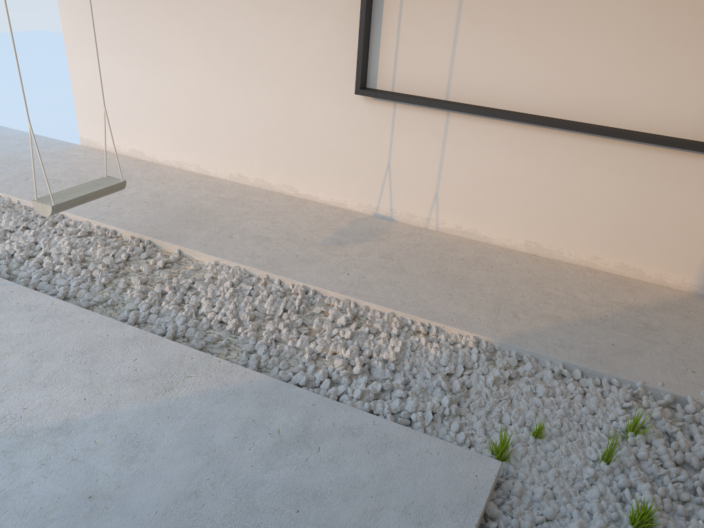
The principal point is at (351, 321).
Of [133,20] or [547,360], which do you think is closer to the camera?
[547,360]

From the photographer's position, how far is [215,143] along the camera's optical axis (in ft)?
14.1

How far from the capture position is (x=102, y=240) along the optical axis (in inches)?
135

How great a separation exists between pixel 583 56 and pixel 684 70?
1.53 feet

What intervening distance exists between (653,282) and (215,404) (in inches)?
100

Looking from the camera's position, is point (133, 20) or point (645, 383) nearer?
point (645, 383)

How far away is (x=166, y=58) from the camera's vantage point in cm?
416

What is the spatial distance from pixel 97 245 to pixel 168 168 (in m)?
1.38

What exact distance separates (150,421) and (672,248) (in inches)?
110

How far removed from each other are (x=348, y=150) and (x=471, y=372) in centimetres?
189

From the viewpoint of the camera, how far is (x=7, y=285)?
276 centimetres

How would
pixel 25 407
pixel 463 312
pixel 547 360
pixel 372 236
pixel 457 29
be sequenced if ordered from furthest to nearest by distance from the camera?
pixel 372 236, pixel 457 29, pixel 463 312, pixel 547 360, pixel 25 407

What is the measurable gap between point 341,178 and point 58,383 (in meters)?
2.34

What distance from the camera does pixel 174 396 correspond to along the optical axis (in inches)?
85.2

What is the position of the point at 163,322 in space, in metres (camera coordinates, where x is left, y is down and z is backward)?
(0.85, 0.00, -2.76)

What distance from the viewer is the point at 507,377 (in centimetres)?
256

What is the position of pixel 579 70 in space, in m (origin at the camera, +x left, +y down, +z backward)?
(-1.15, -1.27, -3.07)

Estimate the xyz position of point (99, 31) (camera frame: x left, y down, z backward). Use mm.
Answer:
(1797, -2058, -4317)

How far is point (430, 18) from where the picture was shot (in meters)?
3.28

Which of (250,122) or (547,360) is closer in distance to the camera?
(547,360)

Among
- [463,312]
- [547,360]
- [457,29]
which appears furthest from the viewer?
[457,29]

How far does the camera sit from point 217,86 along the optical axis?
4083 millimetres

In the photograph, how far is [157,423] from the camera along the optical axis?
2.04m
